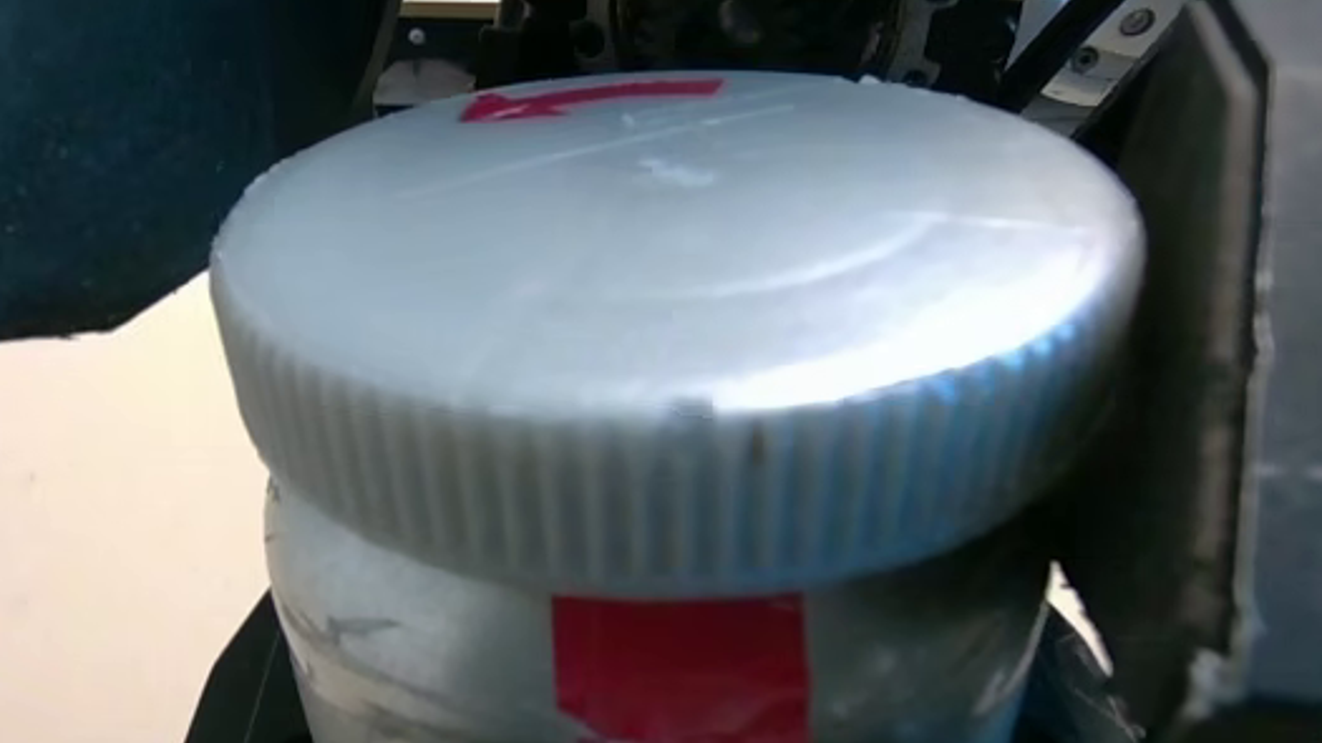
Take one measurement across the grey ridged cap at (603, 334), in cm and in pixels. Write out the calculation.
Physical span: about 5.9 cm
Opposite edges: (222, 334), (1121, 334)
Span in the image = 1121 - 222 = 899 px
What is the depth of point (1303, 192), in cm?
6.2
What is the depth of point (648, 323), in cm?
6.0
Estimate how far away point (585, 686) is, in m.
0.065
